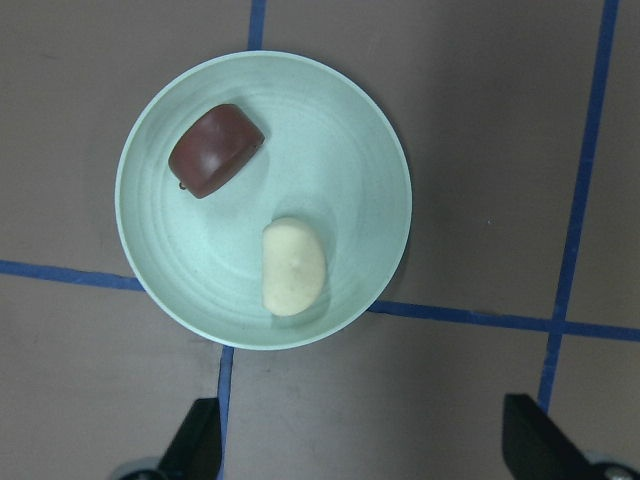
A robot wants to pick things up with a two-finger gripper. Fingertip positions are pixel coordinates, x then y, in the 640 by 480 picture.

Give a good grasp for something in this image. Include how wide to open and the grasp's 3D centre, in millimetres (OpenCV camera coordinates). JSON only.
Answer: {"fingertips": [[251, 260], [341, 264]], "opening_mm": 64, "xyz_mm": [-19, 14, 328]}

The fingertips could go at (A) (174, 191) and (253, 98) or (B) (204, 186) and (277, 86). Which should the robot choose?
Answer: A

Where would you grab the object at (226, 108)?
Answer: [[189, 120], [249, 183]]

